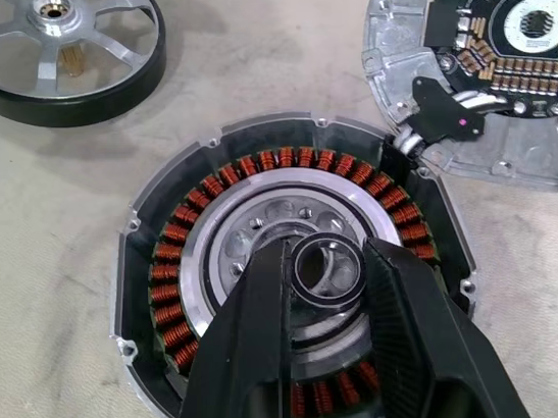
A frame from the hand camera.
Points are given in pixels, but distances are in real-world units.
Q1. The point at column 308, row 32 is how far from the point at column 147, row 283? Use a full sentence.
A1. The straight-line distance between the point at column 147, row 283 and the point at column 308, row 32 is 0.128 m.

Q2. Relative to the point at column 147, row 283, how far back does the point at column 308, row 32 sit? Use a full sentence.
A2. The depth of the point at column 308, row 32 exceeds that of the point at column 147, row 283 by 0.071 m.

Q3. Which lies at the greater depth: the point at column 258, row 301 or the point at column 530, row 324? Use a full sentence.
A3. When the point at column 258, row 301 and the point at column 530, row 324 are compared by camera distance, the farther is the point at column 530, row 324.

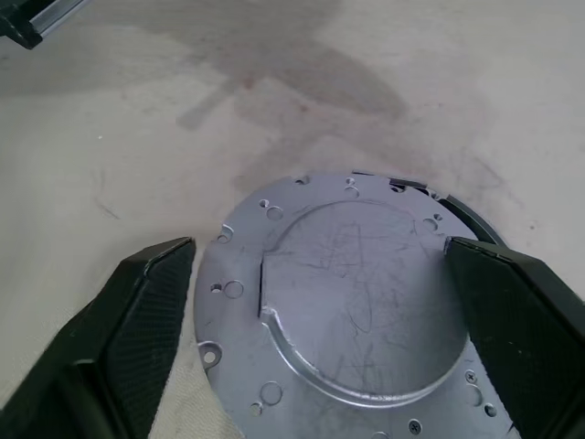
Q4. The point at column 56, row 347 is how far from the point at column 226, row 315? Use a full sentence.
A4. The straight-line distance between the point at column 226, row 315 and the point at column 56, row 347 is 0.041 m.

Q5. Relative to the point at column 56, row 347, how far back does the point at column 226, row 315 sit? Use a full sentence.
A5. The depth of the point at column 226, row 315 exceeds that of the point at column 56, row 347 by 0.034 m.

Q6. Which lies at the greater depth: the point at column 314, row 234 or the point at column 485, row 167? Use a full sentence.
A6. When the point at column 314, row 234 and the point at column 485, row 167 are compared by camera distance, the farther is the point at column 485, row 167.

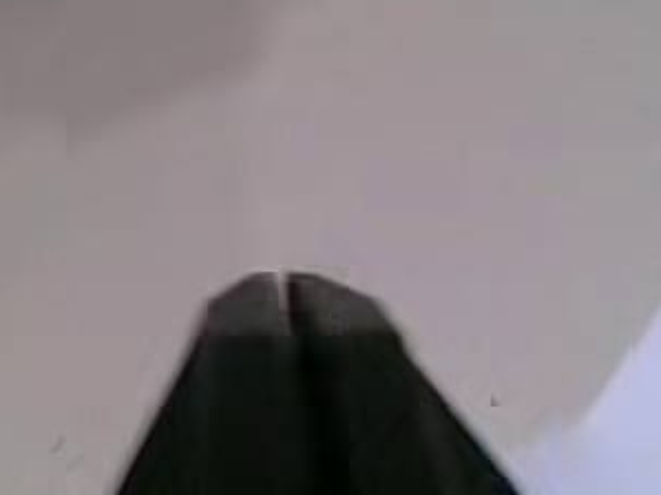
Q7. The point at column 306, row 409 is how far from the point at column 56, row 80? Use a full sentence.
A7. The straight-line distance between the point at column 56, row 80 and the point at column 306, row 409 is 0.104 m.

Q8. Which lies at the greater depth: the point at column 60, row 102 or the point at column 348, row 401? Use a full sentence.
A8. When the point at column 60, row 102 and the point at column 348, row 401 are compared by camera distance, the farther is the point at column 60, row 102.

